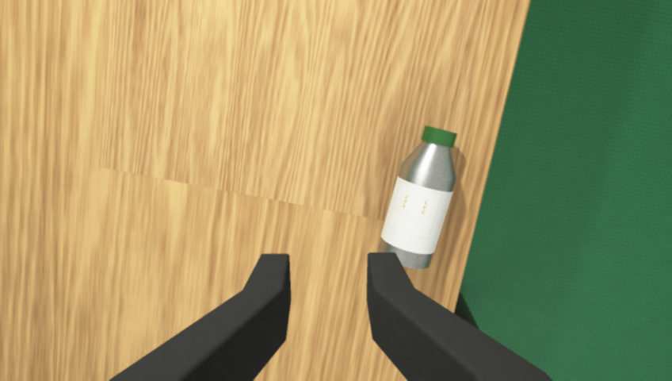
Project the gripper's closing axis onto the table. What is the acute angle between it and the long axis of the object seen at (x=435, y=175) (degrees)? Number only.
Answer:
76
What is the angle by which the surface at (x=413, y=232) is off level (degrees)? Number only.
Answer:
5
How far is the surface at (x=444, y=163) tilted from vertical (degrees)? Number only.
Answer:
54
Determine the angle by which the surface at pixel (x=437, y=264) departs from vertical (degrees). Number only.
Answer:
90
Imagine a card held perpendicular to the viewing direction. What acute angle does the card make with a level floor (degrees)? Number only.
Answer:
12
